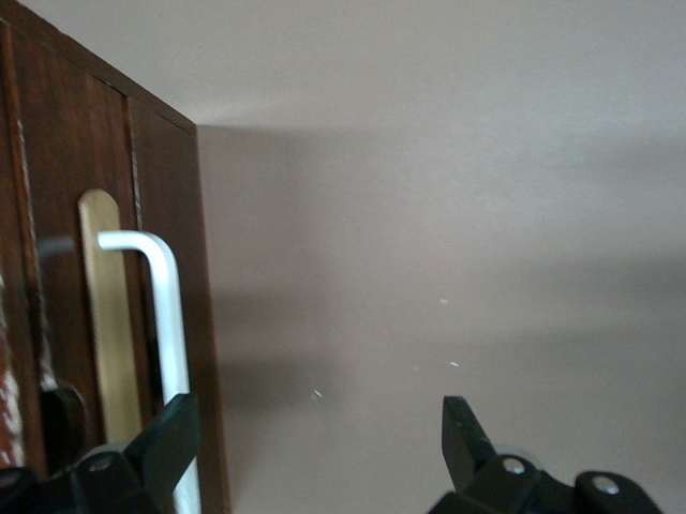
Order pixel (53, 296) and pixel (543, 407) by distance to the camera: which is closest?
pixel (53, 296)
Say the depth of the drawer at pixel (64, 214). In cm, please. No need to be exact. Digits only.
18
Estimate how far from the lens pixel (556, 467) is. In cm, please. No need to be exact. Digits only.
36
Less than 11 cm between the lens and pixel (162, 116)? (Y/N)
N
how far away is pixel (561, 99) from the camera in this shot
In cm, please. No need to be exact. Digits only.
34
What distance separates pixel (162, 116) from the drawer at pixel (64, 214) (cm)? No need to be exact. Digits only.
13
What's the distance to pixel (436, 227) from the camera position (cm)? No need to be exact. Digits only.
35
